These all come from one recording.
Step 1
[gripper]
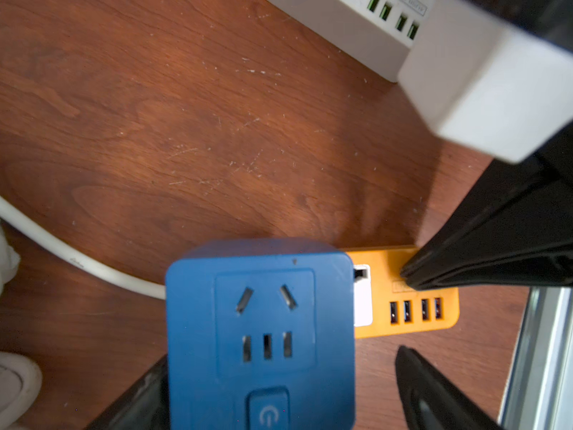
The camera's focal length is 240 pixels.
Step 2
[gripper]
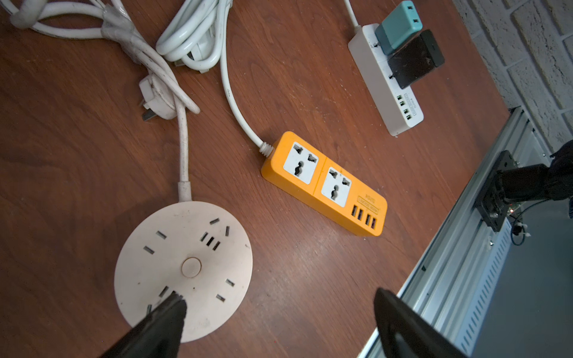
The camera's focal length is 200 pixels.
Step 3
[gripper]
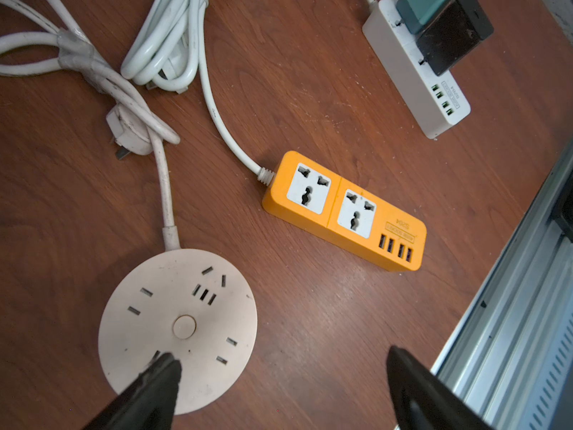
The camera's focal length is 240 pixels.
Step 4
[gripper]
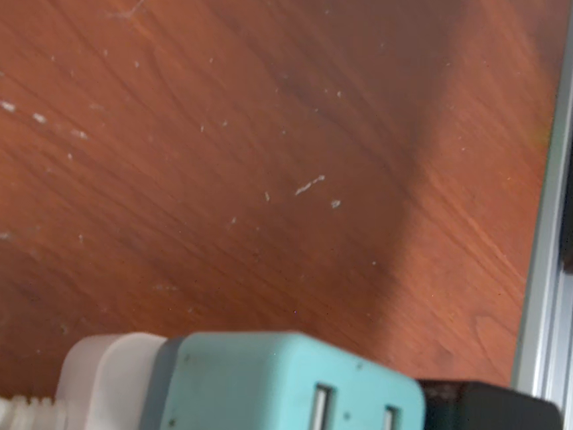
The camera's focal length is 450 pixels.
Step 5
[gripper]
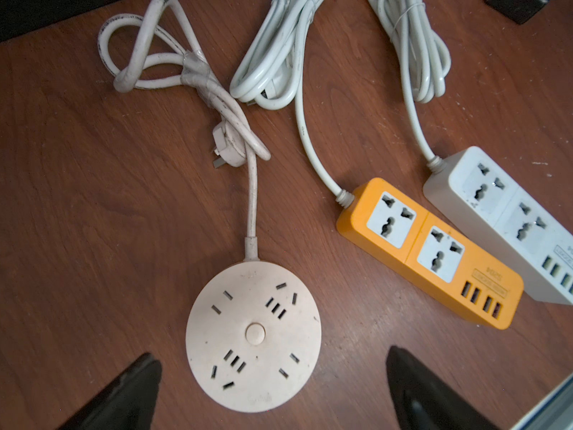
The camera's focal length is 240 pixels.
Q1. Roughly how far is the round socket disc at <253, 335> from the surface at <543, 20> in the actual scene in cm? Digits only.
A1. 44.2

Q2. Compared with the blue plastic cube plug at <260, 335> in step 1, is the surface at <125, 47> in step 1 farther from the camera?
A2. yes

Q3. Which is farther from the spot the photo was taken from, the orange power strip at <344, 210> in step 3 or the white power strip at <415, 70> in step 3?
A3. white power strip

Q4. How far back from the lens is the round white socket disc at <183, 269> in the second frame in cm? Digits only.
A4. 15.5

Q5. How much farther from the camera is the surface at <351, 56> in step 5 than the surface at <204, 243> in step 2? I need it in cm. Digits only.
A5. 8.4

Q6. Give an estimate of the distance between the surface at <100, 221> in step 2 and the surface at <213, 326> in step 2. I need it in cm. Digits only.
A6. 12.2

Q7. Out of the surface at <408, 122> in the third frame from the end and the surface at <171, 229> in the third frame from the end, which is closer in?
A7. surface at <171, 229> in the third frame from the end

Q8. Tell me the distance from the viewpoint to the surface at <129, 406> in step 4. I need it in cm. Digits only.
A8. 9.2

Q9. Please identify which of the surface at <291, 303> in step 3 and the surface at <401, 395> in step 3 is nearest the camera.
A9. surface at <401, 395> in step 3

